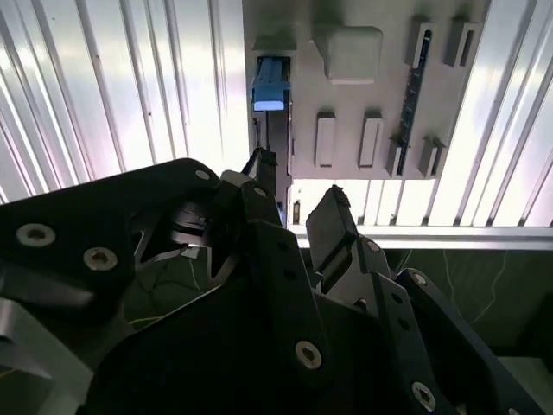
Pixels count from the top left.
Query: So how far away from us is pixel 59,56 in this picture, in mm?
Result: about 329 mm
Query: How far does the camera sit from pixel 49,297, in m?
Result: about 0.06 m
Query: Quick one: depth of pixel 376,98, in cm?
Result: about 33 cm
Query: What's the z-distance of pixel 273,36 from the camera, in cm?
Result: about 31 cm
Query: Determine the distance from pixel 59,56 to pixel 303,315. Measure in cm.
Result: about 38 cm
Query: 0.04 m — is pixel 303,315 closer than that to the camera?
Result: no
